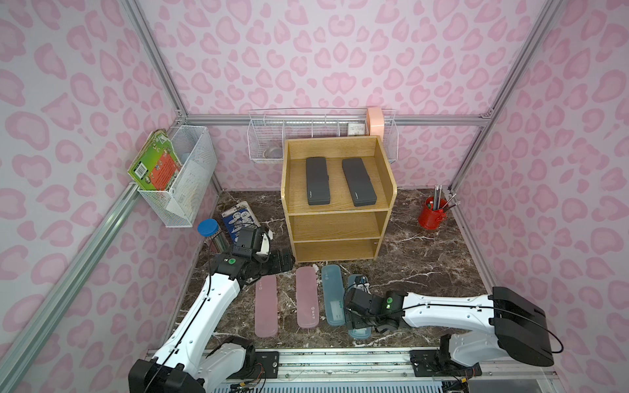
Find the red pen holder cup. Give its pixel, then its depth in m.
(432, 214), 1.027 m
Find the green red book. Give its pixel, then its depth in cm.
(156, 165), 73.3 cm
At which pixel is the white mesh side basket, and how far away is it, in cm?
(178, 206), 73.6 cm
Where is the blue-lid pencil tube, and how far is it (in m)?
(216, 241), 0.875 m
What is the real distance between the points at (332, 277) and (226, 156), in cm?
72.3
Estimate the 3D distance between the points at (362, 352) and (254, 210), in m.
0.734
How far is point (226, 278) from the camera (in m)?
0.519
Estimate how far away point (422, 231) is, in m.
1.070
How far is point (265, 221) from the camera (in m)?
1.118
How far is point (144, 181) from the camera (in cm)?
69.3
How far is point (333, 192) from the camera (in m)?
0.777
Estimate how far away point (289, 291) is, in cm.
90.4
